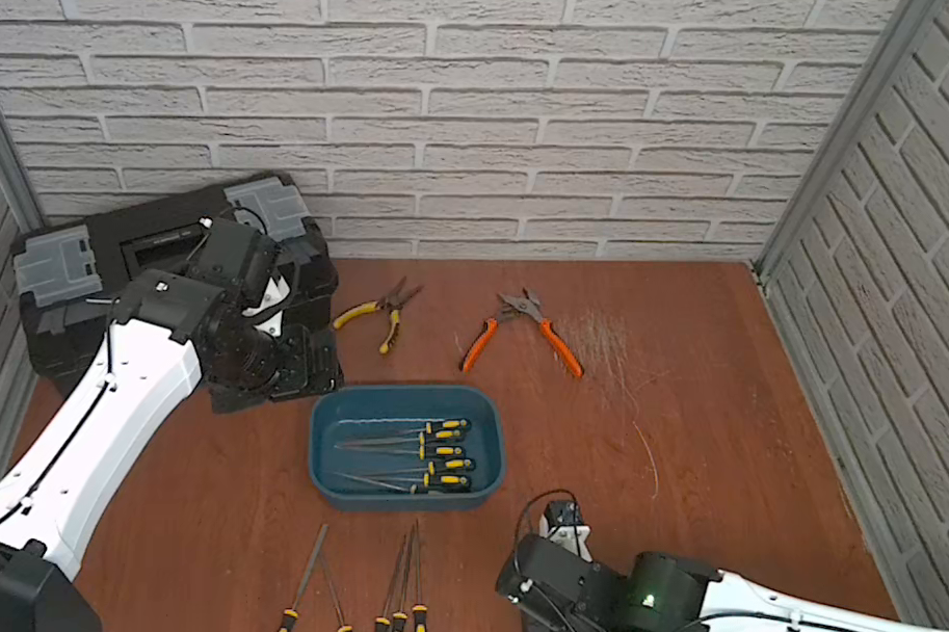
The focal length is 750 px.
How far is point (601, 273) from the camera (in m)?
1.23
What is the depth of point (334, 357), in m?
0.74
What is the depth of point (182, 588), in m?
0.89
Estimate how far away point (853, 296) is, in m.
1.06
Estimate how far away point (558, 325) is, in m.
1.15
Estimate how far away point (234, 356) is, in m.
0.61
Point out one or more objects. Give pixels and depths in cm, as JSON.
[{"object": "yellow handled pliers", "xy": [394, 299], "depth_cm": 117.3}, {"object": "orange handled pliers", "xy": [511, 308], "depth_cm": 116.3}]
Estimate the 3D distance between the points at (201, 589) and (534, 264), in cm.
71.7
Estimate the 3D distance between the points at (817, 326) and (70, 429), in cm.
109.9
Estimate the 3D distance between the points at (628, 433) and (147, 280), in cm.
71.7
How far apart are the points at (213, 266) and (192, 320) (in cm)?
9.6
